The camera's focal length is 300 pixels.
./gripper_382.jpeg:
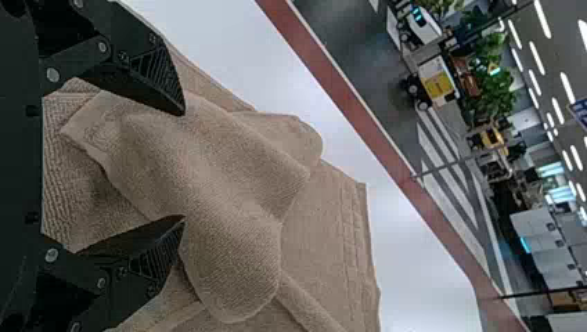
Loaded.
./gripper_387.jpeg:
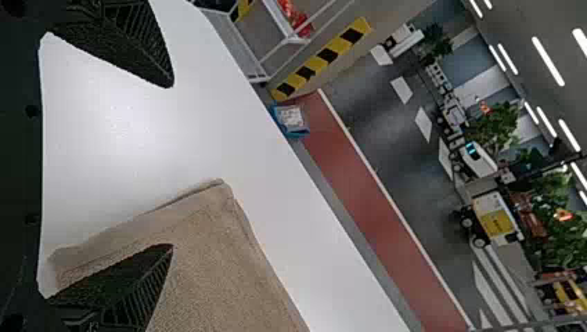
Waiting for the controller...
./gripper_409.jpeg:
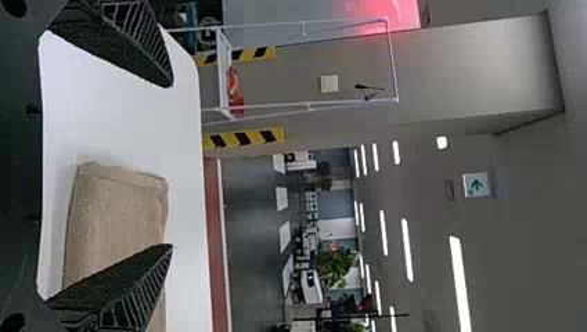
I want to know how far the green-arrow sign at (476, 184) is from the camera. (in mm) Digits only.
2875
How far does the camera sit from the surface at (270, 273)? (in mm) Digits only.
5293
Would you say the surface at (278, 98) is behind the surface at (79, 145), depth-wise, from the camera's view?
yes
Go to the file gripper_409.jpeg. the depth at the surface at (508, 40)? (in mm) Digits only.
2052
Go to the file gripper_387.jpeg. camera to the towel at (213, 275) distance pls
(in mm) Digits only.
255
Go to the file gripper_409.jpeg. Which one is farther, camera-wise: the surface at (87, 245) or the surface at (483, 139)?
surface at (483, 139)
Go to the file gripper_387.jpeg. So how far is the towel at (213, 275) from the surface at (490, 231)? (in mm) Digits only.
5385
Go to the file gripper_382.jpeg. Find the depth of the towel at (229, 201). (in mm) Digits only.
252
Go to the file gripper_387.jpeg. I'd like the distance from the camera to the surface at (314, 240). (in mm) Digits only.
389
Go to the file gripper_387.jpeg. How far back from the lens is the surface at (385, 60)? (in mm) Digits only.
7047
